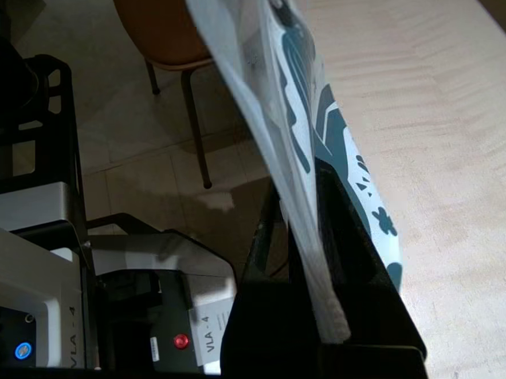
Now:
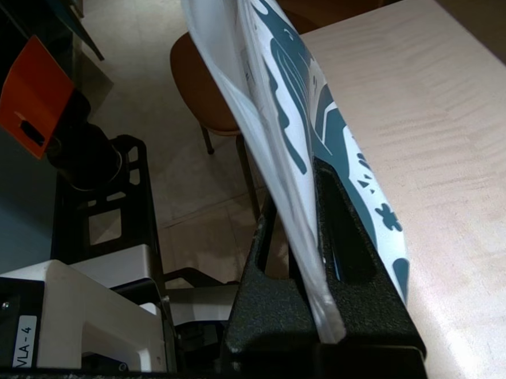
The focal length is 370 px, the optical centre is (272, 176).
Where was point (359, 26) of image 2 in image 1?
out of view
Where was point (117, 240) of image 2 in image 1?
[29, 175]
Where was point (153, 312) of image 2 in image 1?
[68, 258]
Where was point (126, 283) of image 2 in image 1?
[35, 225]
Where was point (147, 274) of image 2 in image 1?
[64, 216]
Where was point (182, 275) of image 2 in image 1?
[115, 221]
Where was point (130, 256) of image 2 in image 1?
[43, 194]
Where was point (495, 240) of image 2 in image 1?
[452, 192]
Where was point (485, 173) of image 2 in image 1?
[448, 119]
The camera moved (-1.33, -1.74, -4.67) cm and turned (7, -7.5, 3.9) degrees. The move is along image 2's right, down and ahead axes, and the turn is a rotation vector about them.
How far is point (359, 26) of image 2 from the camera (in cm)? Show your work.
In image 1: out of view, so can't triangulate
Estimated depth ≈ 43.0 cm
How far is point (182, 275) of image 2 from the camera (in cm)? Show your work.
In image 1: (115, 221)
Lens distortion: small
Without the rotation = (115, 221) rotated by (-7, 7.5, -3.9) degrees = (171, 274)
Shift in x = 171 − 182 = -11 px
Pixels from centre = 171 − 272 = -101 px
Depth = (focal length × move right − pixels from centre × move ahead) ÷ shift = (370 × (-1.33) − (-101) × (-4.67)) ÷ (-11) = (-492.1 − 471.67) ÷ (-11) = -963.77 ÷ (-11) = 87.6 cm
